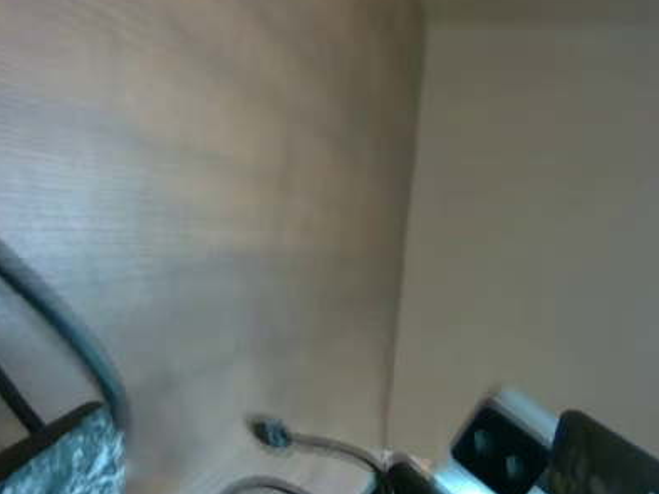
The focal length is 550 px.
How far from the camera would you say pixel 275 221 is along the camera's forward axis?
1.374 ft

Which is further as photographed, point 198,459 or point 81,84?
point 198,459

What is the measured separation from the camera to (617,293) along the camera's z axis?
34.45 inches

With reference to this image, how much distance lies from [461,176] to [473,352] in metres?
0.309

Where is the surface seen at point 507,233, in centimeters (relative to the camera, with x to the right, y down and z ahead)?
(30.4, -2.3, 92.3)

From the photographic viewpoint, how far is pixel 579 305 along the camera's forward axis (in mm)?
895

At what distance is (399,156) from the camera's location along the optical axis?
82.3 cm

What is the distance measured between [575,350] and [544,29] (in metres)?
0.541

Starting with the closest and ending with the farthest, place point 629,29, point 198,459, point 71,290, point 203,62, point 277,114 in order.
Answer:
point 71,290 < point 203,62 < point 198,459 < point 277,114 < point 629,29

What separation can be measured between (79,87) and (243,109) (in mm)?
140

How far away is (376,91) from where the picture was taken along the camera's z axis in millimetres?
648

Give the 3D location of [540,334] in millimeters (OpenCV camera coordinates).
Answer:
(359, 148, 915)

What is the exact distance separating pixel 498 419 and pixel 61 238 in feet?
0.680

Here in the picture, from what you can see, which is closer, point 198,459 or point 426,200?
point 198,459

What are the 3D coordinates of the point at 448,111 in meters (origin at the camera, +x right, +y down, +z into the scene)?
(0.209, -0.238, 0.943)

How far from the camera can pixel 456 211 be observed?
3.107 feet

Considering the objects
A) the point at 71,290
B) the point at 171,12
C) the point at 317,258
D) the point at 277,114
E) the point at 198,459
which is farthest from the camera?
the point at 317,258

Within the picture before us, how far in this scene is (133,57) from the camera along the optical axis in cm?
24.6

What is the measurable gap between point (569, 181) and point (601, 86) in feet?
0.531

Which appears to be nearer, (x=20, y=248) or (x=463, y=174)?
(x=20, y=248)

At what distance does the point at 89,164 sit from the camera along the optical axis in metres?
0.229

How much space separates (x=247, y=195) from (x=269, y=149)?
0.141ft

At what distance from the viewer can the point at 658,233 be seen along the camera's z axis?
2.798 feet
